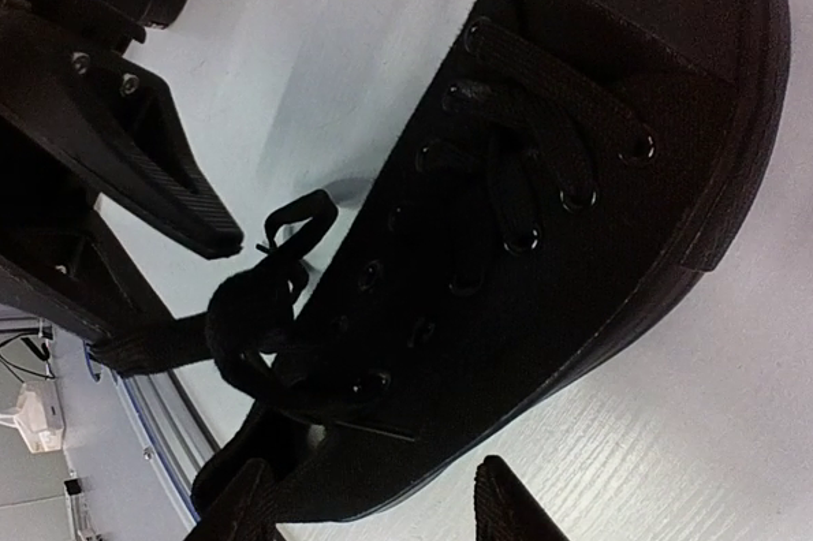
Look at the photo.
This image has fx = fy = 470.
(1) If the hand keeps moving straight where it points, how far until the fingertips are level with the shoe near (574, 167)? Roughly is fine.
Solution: Estimated 26 millimetres.
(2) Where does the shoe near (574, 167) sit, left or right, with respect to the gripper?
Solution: I'd say right.
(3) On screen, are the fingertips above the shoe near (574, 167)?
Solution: No.
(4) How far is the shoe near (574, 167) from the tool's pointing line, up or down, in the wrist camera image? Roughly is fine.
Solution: Move 61 millimetres up.
